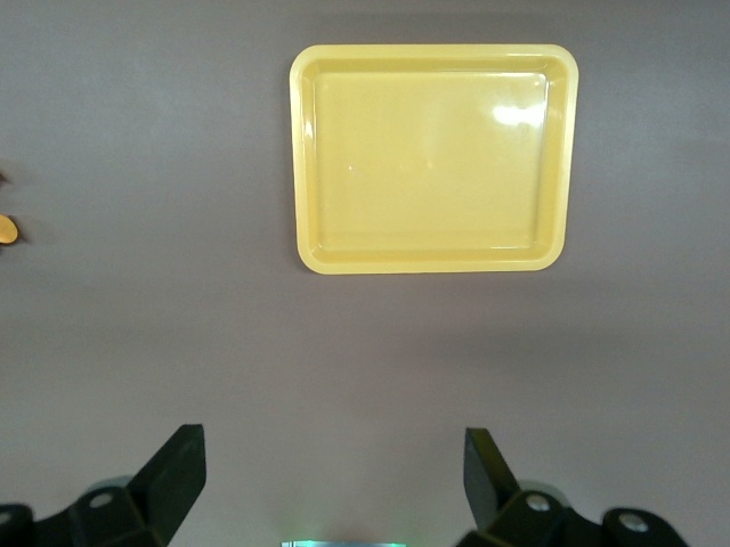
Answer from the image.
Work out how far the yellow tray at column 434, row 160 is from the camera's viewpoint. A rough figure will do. 550 millimeters
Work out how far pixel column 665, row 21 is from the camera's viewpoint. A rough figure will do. 519 millimeters
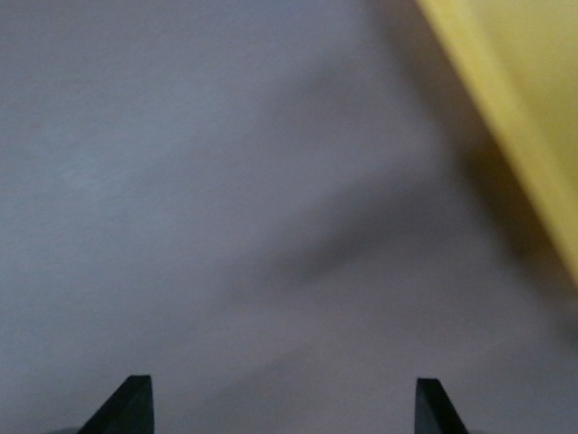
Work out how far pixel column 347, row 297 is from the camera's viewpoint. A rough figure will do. 246 millimeters
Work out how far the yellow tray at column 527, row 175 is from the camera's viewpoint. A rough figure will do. 199 millimeters
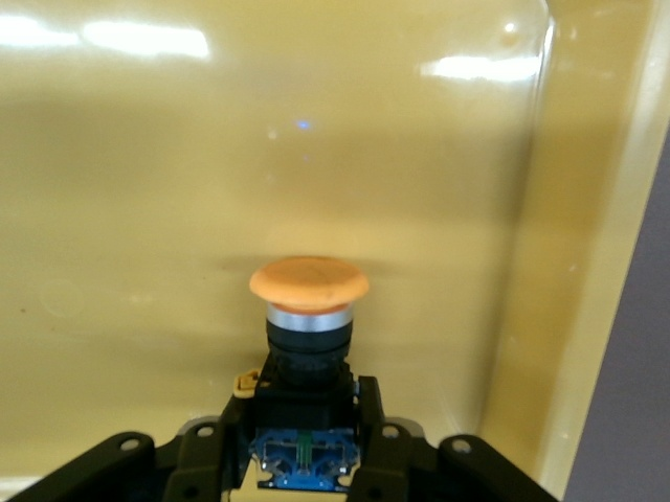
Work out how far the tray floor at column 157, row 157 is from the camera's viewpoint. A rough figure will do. 137 millimeters
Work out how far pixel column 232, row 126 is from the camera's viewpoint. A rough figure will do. 135 millimeters
